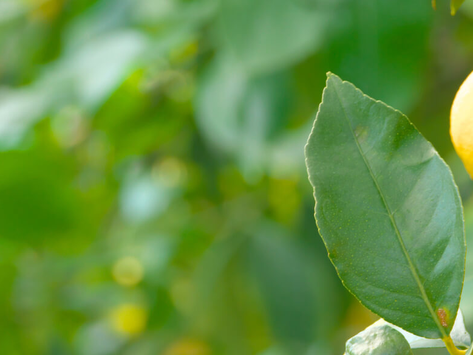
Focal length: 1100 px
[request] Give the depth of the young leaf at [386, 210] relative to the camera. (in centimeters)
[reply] Its depth is about 40.1cm.
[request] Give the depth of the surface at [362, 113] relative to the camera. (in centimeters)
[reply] Its depth is about 40.3cm.
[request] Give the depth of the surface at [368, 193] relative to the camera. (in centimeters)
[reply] Its depth is about 40.0cm.
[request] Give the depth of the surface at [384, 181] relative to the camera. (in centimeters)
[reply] Its depth is about 40.1cm.
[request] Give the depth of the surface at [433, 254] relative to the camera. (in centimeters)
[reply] Its depth is about 40.3cm.
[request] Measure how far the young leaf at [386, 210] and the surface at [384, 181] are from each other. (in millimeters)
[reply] Around 11mm.
